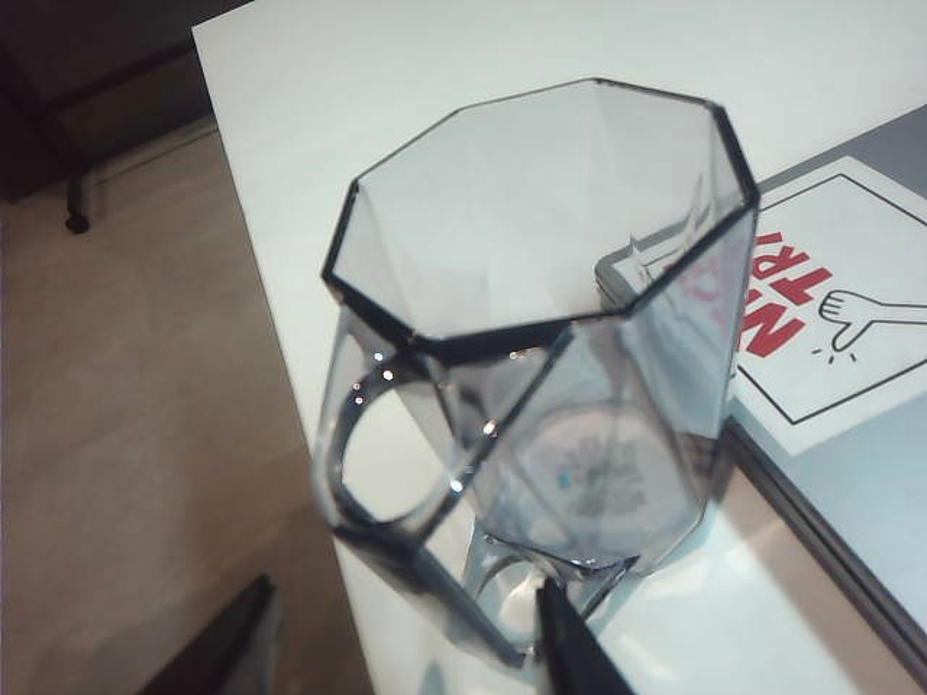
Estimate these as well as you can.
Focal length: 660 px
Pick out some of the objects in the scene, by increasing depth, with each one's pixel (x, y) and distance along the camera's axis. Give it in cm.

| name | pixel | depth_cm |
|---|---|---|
| gray laptop | [829, 407] | 16.8 |
| clear plastic mug | [539, 294] | 25.6 |

